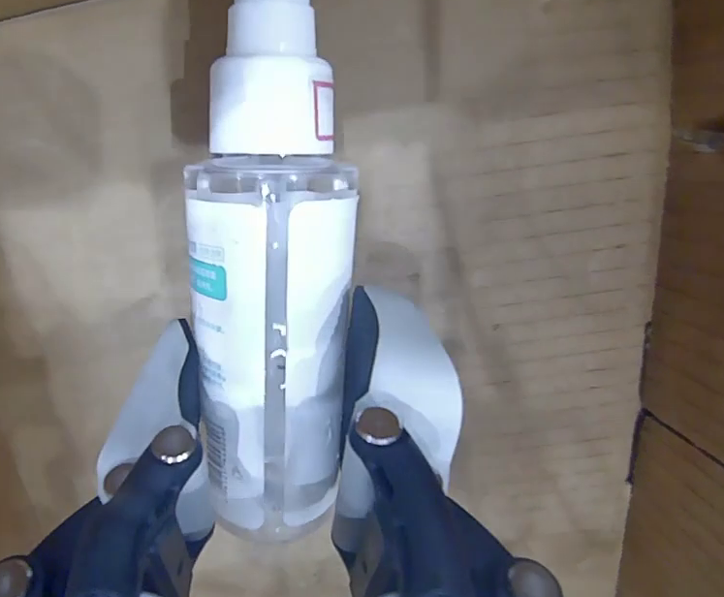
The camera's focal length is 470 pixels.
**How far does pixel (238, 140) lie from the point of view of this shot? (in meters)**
0.096

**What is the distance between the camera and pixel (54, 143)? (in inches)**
5.0

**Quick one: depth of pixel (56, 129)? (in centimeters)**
12.6

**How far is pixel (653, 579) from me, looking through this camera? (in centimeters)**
18.4

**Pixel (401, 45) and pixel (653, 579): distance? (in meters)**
0.206

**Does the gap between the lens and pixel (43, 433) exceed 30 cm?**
No.

